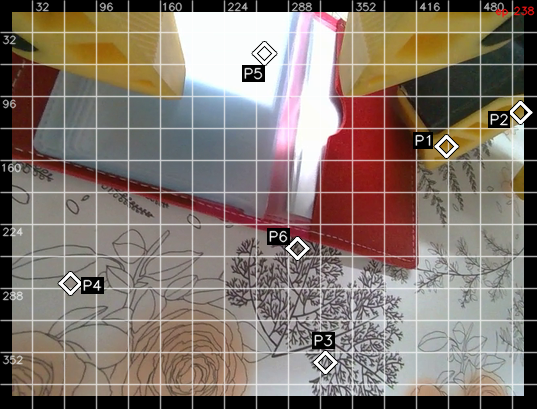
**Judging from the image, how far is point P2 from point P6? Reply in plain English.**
My estimate is 9.3 cm.

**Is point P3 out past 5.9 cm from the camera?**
Yep

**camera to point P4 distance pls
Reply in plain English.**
8.4 cm.

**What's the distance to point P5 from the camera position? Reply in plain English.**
Depth: 12.0 cm.

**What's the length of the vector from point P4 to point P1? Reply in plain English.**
Roughly 14.9 cm.

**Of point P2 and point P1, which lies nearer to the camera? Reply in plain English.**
It's point P2.

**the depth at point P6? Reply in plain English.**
Somewhere near 11.8 cm.

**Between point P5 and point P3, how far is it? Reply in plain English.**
My estimate is 11.7 cm.

